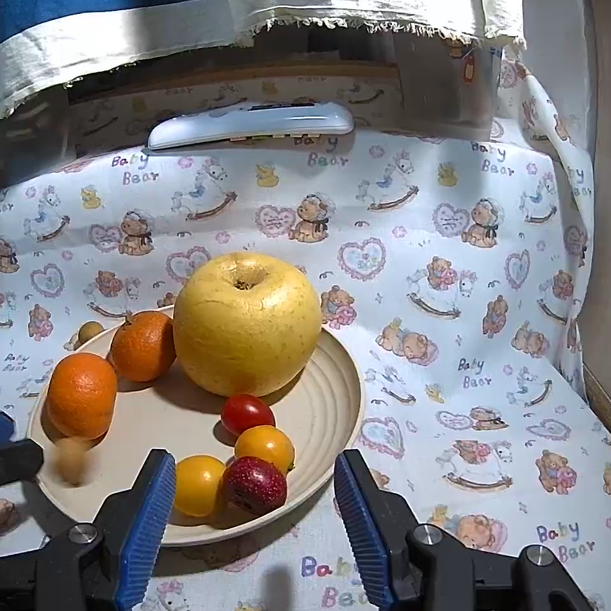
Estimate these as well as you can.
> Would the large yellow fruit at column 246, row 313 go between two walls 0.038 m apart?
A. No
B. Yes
A
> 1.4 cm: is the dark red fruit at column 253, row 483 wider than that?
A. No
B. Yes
B
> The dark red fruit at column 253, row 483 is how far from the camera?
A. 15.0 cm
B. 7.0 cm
A
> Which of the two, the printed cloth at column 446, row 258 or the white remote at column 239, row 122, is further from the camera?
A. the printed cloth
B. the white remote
A
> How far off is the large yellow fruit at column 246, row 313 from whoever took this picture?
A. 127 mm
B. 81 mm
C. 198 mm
C
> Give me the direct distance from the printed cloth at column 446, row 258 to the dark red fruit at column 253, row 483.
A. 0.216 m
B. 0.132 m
A
